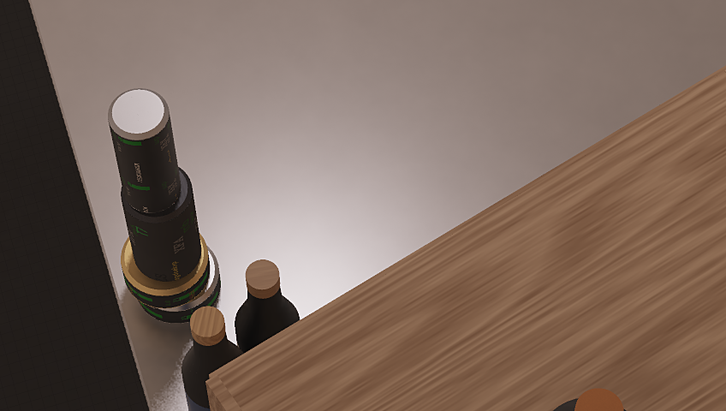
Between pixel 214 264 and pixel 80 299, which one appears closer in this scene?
pixel 214 264

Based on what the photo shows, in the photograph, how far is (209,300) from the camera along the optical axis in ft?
6.77

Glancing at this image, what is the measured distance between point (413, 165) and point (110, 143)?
31.6cm

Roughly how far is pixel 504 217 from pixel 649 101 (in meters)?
0.66

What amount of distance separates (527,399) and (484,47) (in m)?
0.79

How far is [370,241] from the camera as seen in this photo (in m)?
2.12

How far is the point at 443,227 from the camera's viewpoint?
212.9cm

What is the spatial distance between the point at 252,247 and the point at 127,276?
0.15 meters

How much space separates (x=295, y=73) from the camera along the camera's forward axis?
222.4 cm

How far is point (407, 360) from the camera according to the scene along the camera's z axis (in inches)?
60.02

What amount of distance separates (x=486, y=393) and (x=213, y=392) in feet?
0.65

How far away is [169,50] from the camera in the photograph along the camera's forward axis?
7.346 feet

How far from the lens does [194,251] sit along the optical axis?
2000mm

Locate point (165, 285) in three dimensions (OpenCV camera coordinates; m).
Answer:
(-0.190, 0.077, 2.018)

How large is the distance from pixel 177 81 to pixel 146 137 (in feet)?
1.38

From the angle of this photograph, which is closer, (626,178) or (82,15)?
(626,178)

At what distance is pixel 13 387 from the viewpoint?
2953 mm

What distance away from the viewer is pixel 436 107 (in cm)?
220.1

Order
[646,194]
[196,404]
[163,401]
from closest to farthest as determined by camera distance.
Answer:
[646,194] → [196,404] → [163,401]

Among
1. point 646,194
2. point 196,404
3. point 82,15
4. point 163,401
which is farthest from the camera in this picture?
point 82,15

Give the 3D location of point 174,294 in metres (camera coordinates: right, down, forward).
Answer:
(-0.181, 0.085, 2.018)

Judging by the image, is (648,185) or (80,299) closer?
(648,185)

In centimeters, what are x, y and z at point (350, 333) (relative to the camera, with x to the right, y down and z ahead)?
(-0.9, 9.4, 153.6)
